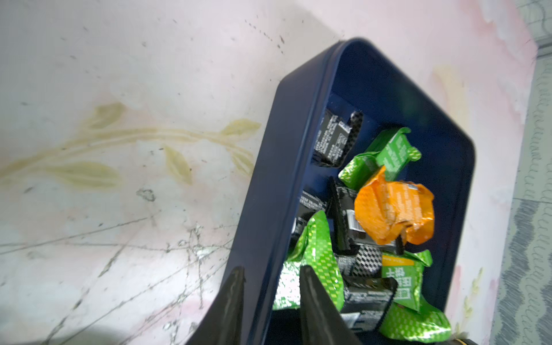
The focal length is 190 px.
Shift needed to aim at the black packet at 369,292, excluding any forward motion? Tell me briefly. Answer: Translate 7.9 cm right and 6.7 cm down.
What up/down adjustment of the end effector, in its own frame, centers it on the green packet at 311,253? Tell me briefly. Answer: Move the gripper 2.1 cm down.
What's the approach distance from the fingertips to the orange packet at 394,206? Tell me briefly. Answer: Approx. 6.6 cm.
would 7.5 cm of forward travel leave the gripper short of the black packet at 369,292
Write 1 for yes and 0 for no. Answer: 0
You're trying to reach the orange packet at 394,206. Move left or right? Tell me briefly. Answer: I'm going with right.
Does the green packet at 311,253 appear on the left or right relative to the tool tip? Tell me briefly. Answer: I'm going with right.
